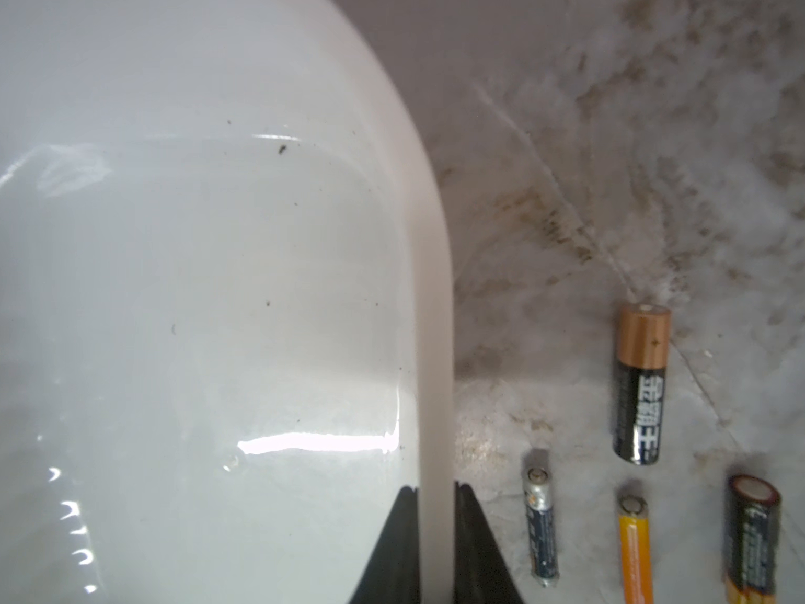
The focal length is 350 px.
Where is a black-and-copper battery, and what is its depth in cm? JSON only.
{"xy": [644, 321], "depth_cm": 10.7}
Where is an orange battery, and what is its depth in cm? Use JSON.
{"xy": [634, 521], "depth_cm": 12.6}
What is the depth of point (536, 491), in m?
0.125
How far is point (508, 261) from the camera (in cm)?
11.5
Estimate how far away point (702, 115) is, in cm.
10.4
